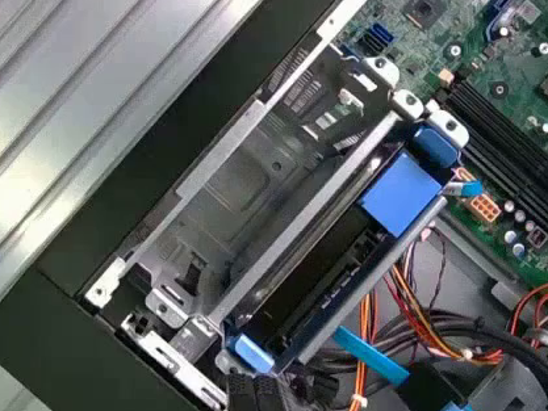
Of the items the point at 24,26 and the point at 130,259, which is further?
the point at 24,26

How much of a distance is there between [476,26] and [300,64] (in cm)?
21.5

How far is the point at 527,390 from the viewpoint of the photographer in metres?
0.32

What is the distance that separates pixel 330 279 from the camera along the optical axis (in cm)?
20.7

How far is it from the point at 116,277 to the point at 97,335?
21mm

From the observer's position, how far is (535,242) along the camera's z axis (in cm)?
35.2

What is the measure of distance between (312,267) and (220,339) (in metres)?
0.04

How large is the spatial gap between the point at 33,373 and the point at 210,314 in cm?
6.7

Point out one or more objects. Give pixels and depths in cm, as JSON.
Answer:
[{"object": "blue bracket", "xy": [252, 351], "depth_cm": 19.4}, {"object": "metal cage", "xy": [233, 183], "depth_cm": 35.2}]

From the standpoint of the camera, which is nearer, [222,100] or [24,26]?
[222,100]

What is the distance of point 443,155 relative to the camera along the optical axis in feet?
0.66

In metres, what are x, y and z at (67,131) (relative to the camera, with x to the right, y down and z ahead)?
(-0.141, -0.051, 0.343)

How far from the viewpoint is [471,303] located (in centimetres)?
36.9

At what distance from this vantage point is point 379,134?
206 millimetres

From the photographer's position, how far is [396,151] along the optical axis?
208mm

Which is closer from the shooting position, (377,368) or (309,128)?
(377,368)

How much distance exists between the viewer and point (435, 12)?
0.35 meters

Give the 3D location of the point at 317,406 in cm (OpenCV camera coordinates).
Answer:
(2.4, 11.2, 29.5)
